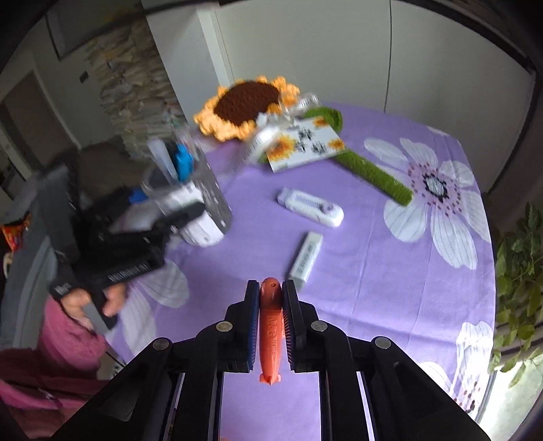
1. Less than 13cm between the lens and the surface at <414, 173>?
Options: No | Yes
No
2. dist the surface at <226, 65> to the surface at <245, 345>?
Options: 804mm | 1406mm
804mm
